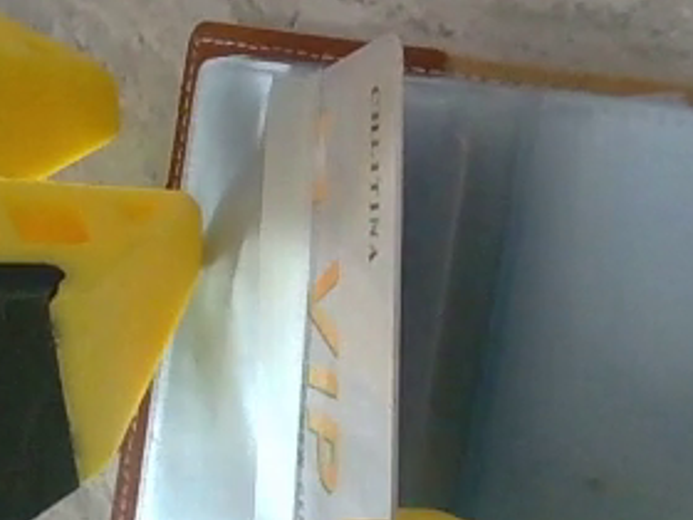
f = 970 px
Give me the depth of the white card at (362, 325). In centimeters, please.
Its depth is about 10.2 centimeters.
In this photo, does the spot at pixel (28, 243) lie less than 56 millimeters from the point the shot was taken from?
no
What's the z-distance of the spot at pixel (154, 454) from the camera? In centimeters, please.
Roughly 17.0 centimeters.
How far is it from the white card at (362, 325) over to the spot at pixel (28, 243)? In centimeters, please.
It's about 4.7 centimeters.
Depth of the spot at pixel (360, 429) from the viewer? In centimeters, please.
That's 10.1 centimeters.
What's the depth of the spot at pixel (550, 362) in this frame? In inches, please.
About 4.8 inches from the camera.
